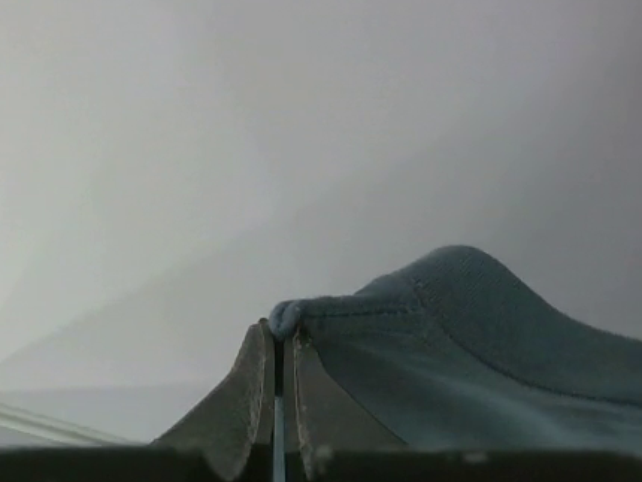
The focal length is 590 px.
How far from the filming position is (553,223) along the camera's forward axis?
1.307 ft

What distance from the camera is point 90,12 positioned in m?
0.325

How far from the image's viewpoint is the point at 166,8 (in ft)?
1.038

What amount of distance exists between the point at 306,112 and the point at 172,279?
0.784 ft

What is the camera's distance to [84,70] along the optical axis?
358 millimetres

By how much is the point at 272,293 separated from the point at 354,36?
10.34 inches

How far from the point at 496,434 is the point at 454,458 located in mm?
208

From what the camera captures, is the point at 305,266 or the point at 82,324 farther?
the point at 82,324

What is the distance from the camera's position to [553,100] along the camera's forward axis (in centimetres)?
32.6

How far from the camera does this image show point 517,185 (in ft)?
1.238

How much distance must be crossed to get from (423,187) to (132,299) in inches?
12.58

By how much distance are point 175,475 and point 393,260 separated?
42.9 centimetres

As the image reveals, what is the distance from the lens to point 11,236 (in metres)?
0.510

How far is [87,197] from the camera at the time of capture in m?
0.452

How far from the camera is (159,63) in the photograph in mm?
346

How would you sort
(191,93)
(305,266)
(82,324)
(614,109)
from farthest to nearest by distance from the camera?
(82,324), (305,266), (191,93), (614,109)

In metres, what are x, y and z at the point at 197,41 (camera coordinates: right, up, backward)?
(-0.070, 0.114, -0.330)

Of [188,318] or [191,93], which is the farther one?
[188,318]

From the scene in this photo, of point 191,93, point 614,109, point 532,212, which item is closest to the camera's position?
point 614,109

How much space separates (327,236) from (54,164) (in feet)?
0.698

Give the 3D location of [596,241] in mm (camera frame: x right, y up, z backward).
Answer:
(186, 0, -404)

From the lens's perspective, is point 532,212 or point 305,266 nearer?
point 532,212

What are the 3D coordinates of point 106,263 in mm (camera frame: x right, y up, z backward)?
(-195, -20, -520)
